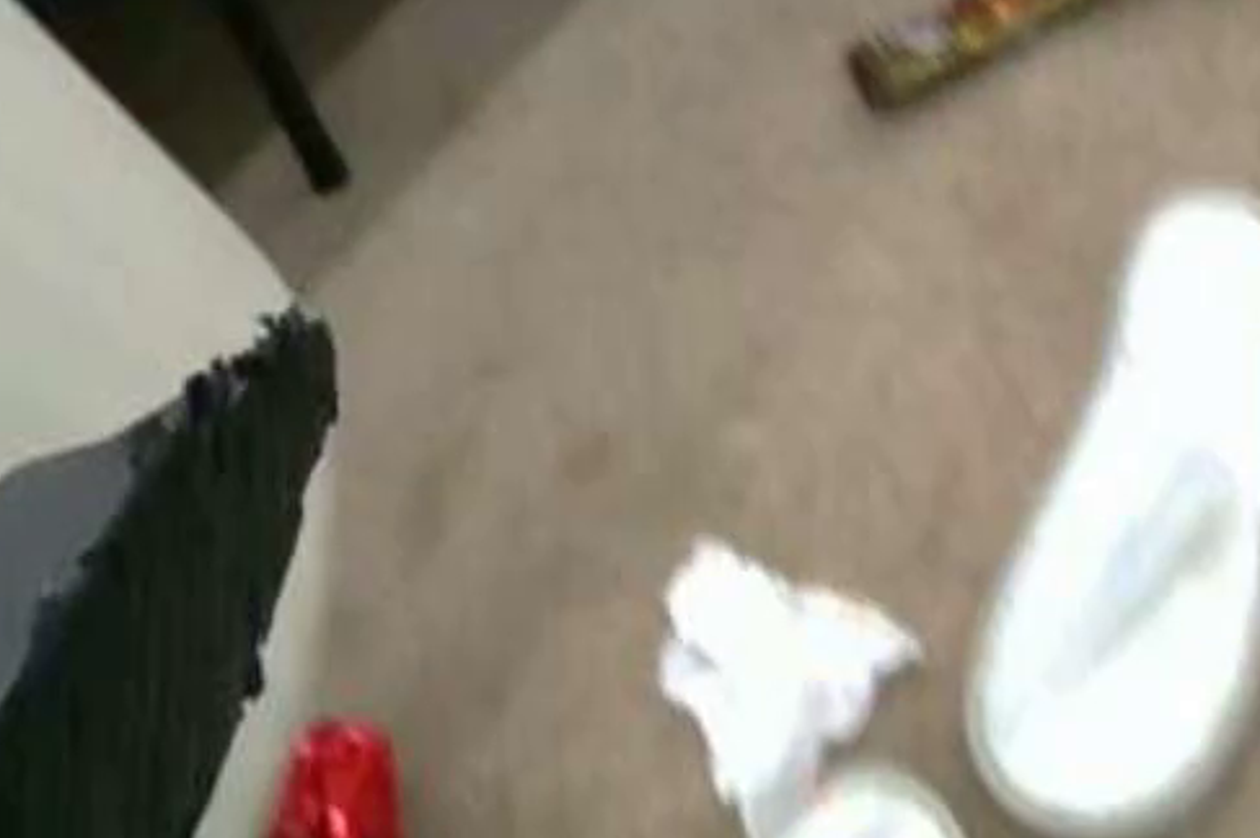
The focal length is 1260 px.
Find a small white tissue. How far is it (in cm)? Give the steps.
Pixel: (774, 663)
Endpoints: (665, 606), (837, 743)
Apparent span = sqrt((837 - 665)^2 + (743 - 606)^2) = 220 px
True span: about 10.3 cm
Depth = focal length * true span / apparent span = 1260 * 10.3 / 220 = 59.0 cm
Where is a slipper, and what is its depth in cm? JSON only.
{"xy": [1129, 632], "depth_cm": 49.6}
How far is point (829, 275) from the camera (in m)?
0.689
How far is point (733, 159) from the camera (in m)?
0.768
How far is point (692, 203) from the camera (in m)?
0.759
